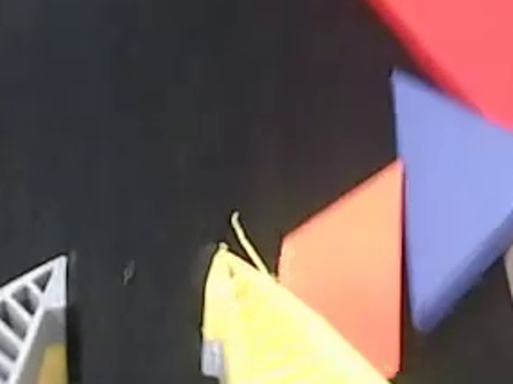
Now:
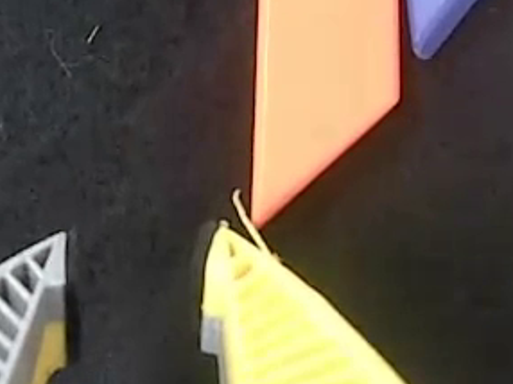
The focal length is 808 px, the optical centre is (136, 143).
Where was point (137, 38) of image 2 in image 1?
[168, 280]
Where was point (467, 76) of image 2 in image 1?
[459, 353]
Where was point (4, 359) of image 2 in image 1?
on the gripper
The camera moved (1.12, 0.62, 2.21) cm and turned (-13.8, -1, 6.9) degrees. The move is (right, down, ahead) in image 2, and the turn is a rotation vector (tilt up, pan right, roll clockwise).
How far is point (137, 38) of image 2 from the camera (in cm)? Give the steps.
In image 1: (168, 280)
Lens distortion: small
With the camera's turn undone = (168, 280) rotated by (13.8, 1, -6.9) degrees = (186, 79)
Parallax in x = 186 - 137 = 49 px
Pixels from centre = 186 - 136 = 50 px
Depth = (focal length * move right - pixels from centre * move ahead) / parallax = (808 * 1.12 - 50 * 2.21) / 49 = (904.96 - 110.5) / 49 = 794.46 / 49 = 16.2 cm
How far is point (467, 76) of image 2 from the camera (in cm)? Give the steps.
In image 1: (459, 353)
Lens distortion: small
With the camera's turn undone = (459, 353) rotated by (13.8, 1, -6.9) degrees = (478, 115)
Parallax in y = 115 - 76 = 39 px
Pixels from centre = 115 - 143 = -28 px
Depth = (focal length * move down - pixels from centre * move ahead) / parallax = (808 * 0.62 - (-28) * 2.21) / 39 = (500.96 - (-61.88)) / 39 = 562.84 / 39 = 14.4 cm
